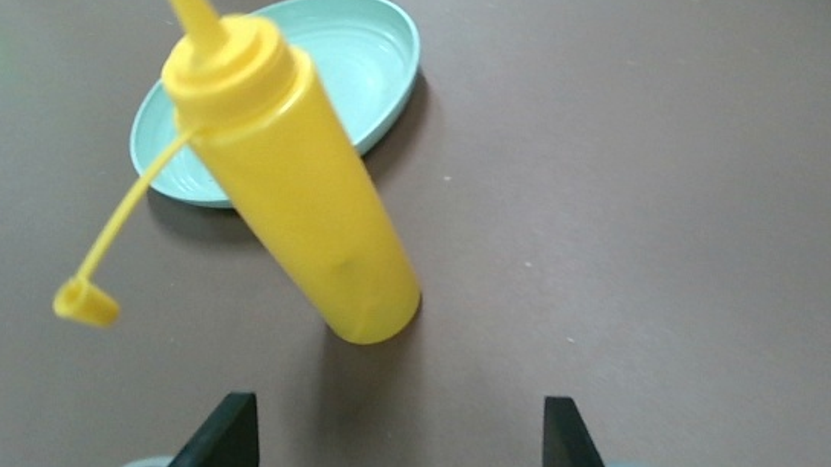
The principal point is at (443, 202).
Suppose the fingertips of the gripper sit at the origin. Along the camera axes, x right, y down, z forward, where is the yellow squeeze bottle, in centimetres?

(-4.3, -8.5, 0.4)

